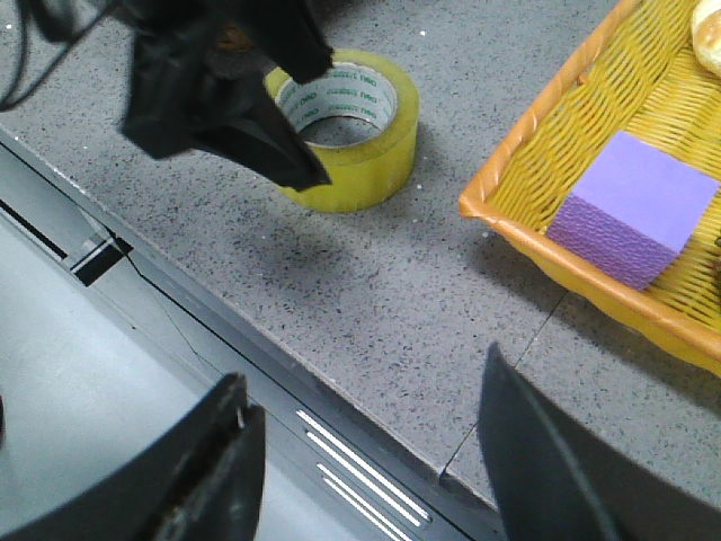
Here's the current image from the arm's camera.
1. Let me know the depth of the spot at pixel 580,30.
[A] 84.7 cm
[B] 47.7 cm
[B] 47.7 cm
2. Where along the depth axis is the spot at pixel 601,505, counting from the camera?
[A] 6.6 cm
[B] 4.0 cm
[A] 6.6 cm
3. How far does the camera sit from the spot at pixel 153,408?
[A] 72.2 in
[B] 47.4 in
[B] 47.4 in
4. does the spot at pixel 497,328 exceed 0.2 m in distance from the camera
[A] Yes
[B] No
[A] Yes
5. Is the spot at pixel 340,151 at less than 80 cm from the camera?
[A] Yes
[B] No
[A] Yes
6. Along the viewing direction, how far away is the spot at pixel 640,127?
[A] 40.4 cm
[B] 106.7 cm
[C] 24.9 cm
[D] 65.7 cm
[A] 40.4 cm
